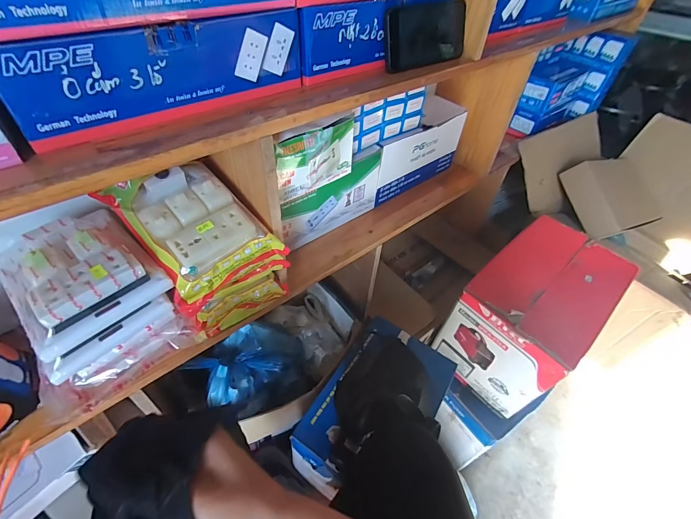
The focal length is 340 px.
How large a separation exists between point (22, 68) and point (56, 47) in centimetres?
3.0

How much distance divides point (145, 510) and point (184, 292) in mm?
217

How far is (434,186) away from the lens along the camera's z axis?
0.82 meters

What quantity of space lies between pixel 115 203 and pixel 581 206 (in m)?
1.09

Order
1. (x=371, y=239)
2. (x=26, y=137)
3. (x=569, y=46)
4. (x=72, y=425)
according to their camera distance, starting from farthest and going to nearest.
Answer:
(x=569, y=46), (x=371, y=239), (x=72, y=425), (x=26, y=137)

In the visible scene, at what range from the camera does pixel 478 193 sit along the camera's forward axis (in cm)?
101.5

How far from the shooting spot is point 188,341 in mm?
495

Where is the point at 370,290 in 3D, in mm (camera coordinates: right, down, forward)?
(56, 73, 792)

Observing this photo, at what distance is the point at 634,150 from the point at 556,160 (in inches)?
13.46

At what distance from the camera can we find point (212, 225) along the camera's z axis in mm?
421

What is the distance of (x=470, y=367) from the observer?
0.80 m

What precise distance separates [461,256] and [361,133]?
66.8 cm

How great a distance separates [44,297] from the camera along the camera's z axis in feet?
1.08

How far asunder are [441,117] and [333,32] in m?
0.47

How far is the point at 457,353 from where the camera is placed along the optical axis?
31.88 inches

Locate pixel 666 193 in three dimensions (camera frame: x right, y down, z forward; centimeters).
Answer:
(97.8, -20.2, 106.0)

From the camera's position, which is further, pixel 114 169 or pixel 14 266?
pixel 14 266

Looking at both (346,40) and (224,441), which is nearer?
(224,441)

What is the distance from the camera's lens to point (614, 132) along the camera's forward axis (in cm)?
120.8

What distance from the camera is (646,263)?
39.30 inches

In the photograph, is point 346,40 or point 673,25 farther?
point 673,25

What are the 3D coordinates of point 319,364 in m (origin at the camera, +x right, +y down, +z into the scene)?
(-0.063, 0.249, 0.804)

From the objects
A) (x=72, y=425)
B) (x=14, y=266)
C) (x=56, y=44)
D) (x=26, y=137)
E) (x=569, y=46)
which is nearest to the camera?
(x=56, y=44)
